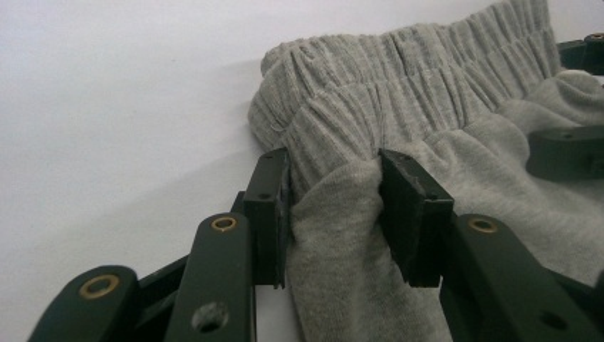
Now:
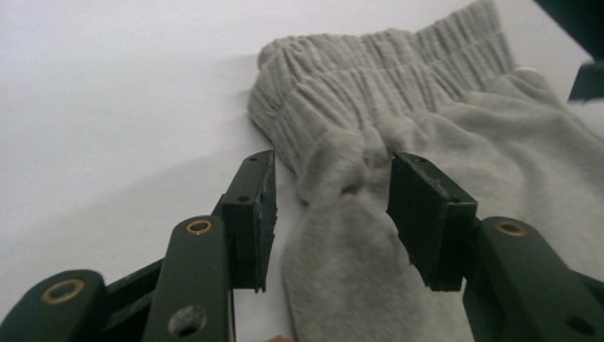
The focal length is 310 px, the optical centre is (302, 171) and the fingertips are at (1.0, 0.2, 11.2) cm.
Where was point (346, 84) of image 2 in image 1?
[363, 103]
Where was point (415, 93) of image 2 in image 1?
[443, 103]
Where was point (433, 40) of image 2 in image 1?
[468, 36]
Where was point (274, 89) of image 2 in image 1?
[280, 102]
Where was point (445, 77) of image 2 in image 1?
[480, 81]
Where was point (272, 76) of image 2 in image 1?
[278, 86]
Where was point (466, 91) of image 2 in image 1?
[504, 99]
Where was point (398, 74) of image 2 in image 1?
[422, 82]
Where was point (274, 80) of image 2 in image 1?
[280, 92]
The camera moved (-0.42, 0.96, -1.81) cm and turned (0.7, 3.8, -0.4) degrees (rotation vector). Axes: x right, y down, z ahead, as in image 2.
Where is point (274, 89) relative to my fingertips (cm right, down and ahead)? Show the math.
In image 1: (280, 102)
Lens distortion: small
Without the rotation = (280, 102) rotated by (-0.7, -3.8, 0.4) degrees = (260, 105)
Shift in y = 105 - 89 = 16 px
Pixels from centre = 105 - 171 = -66 px
Depth = (focal length × move down - pixels from centre × move ahead) / shift = (310 × 0.96 - (-66) × (-1.81)) / 16 = (297.6 - 119.46) / 16 = 178.14 / 16 = 11.1 cm
Right of the camera = (x - centre x) × depth / focal length = (274 - 302) × 11.1 / 310 = -1.0 cm
Down from the camera = (y - centre y) × depth / focal length = (89 - 171) × 11.1 / 310 = -2.9 cm
From the fingertips = (right, down, depth) - fingertips = (-1.0, -2.9, 11.1) - (1.0, 0.2, 11.2) = (-2.0, -3.1, -0.1) cm
Between the fingers? no
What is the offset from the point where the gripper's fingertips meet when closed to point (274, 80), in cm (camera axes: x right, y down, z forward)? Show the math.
In image 1: (280, 92)
Lens distortion: small
Without the rotation = (280, 92) rotated by (-0.7, -3.8, 0.4) degrees = (260, 95)
Shift in y = 95 - 80 = 15 px
Pixels from centre = 95 - 171 = -76 px
Depth = (focal length × move down - pixels from centre × move ahead) / shift = (310 × 0.96 - (-76) × (-1.81)) / 15 = (297.6 - 137.56) / 15 = 160.04 / 15 = 10.7 cm
Right of the camera = (x - centre x) × depth / focal length = (274 - 302) × 10.7 / 310 = -1.0 cm
Down from the camera = (y - centre y) × depth / focal length = (80 - 171) × 10.7 / 310 = -3.1 cm
From the fingertips = (right, down, depth) - fingertips = (-1.0, -3.1, 10.7) - (1.0, 0.2, 11.2) = (-2.0, -3.3, -0.5) cm
Between the fingers? no
